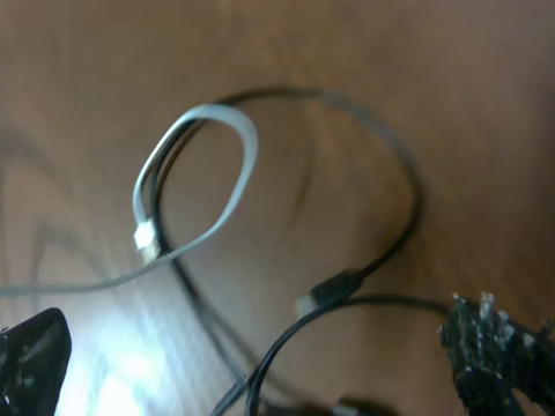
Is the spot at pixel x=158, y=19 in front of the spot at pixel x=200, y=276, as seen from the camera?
no
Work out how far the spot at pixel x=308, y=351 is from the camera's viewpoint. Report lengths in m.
I'd estimate 0.250 m.
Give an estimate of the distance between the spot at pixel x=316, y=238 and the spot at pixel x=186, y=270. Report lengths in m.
0.095 m or so.
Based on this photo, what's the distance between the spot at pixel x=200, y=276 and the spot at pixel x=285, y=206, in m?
Looks like 0.079 m.
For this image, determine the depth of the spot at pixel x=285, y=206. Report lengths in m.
0.272 m or so.
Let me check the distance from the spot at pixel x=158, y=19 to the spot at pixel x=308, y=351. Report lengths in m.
roughly 0.292 m
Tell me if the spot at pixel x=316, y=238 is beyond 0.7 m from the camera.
no
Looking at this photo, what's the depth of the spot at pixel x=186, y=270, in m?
Approximately 0.266 m.
